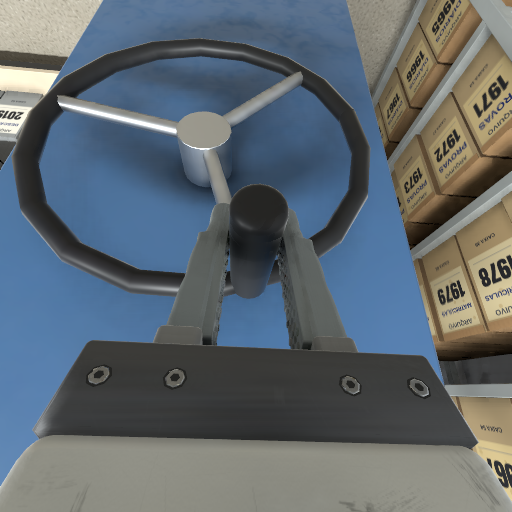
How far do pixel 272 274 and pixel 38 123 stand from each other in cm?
24.3

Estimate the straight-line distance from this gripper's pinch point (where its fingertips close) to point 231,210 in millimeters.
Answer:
56

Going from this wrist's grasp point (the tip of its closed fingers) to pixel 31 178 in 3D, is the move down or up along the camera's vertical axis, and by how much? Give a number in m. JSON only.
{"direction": "up", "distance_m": 0.036}

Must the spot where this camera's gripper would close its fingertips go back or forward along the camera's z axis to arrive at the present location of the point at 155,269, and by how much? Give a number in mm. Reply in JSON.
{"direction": "forward", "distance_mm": 71}

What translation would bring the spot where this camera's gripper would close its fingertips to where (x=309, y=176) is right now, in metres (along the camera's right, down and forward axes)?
(0.061, -0.065, 0.134)

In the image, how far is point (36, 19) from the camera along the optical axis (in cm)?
104.4

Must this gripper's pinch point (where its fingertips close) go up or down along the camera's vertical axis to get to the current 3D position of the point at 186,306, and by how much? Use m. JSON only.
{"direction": "down", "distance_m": 0.040}

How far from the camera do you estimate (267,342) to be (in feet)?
0.713

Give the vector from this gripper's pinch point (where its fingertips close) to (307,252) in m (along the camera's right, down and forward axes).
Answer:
(0.024, 0.022, -0.046)

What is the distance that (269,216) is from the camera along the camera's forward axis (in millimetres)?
108

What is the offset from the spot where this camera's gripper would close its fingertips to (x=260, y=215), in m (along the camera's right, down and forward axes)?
(0.003, 0.007, -0.058)

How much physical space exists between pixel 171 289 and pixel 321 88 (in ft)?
0.867

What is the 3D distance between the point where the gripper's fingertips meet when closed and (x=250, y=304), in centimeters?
9.1

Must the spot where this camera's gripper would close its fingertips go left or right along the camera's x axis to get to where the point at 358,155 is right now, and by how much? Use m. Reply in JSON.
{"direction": "right", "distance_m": 0.095}

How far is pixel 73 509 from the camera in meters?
0.037

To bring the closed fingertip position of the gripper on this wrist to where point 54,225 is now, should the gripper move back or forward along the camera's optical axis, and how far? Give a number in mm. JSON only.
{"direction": "forward", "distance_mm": 24}

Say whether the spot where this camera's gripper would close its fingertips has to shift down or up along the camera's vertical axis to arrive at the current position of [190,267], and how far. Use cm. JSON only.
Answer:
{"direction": "down", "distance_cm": 2.8}

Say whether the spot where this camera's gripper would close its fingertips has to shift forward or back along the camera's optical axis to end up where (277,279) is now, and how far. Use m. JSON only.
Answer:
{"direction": "forward", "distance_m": 0.023}

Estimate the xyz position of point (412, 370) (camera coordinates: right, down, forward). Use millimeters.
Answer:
(36, 26, 62)
